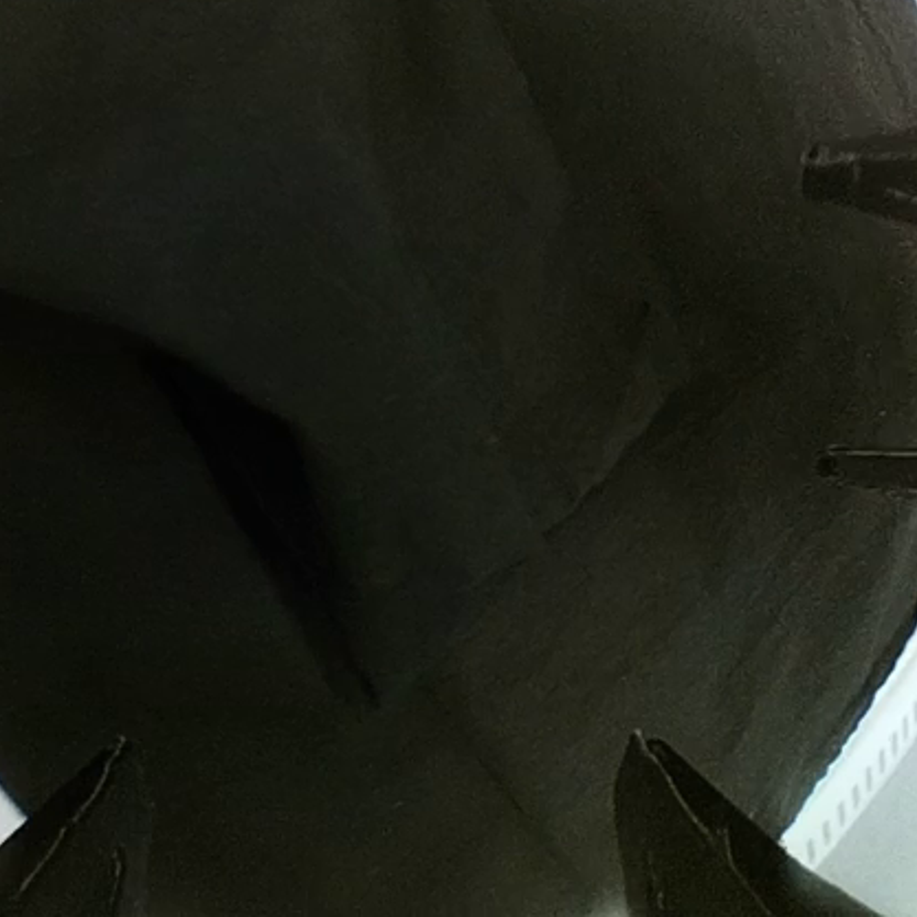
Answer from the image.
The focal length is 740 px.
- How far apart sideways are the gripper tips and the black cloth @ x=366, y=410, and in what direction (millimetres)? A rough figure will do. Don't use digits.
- three millimetres to the left
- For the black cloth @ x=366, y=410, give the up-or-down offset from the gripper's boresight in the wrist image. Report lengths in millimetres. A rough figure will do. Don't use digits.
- thirty millimetres up
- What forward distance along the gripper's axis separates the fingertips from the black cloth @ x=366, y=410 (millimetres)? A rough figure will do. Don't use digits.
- sixty millimetres
